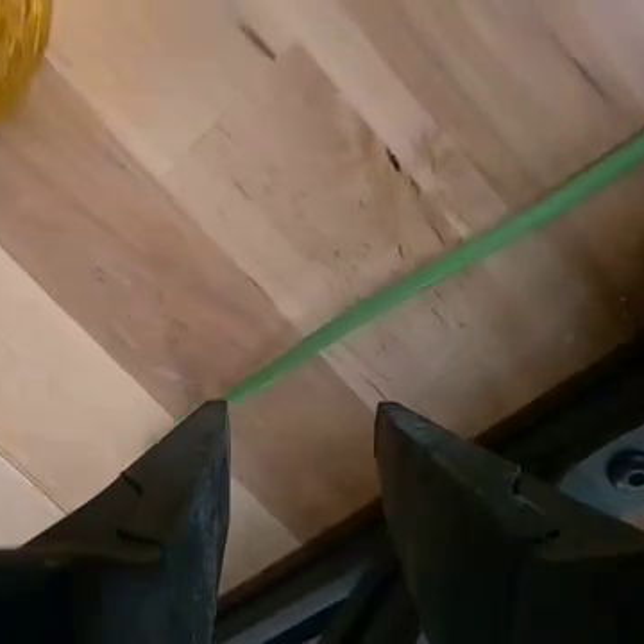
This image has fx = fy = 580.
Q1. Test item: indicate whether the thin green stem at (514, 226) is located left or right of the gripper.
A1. Right

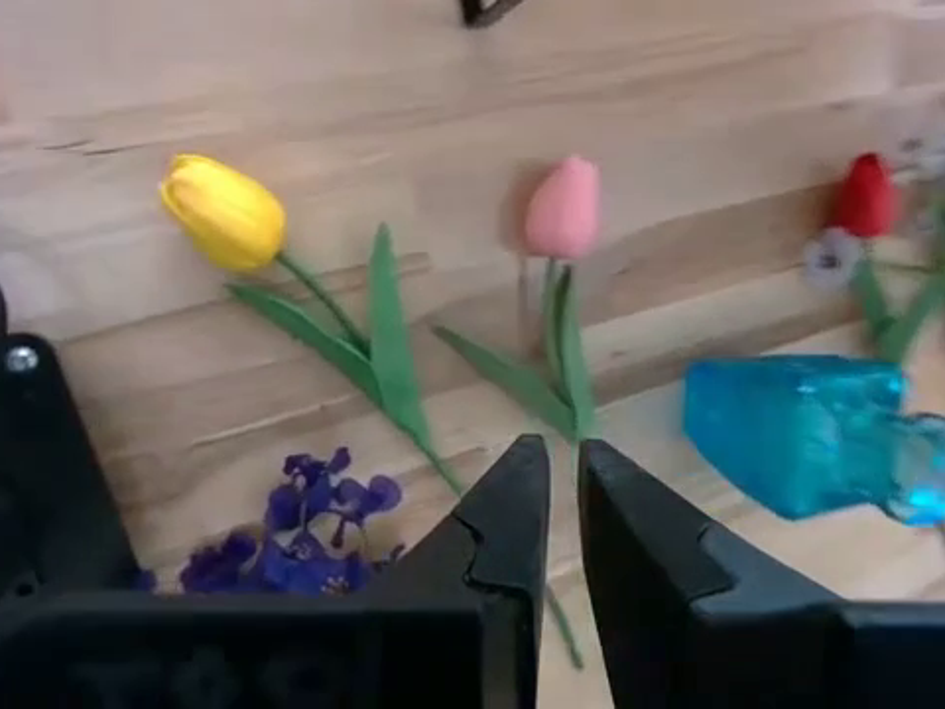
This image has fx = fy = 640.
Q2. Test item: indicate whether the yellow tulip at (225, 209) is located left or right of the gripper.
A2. Left

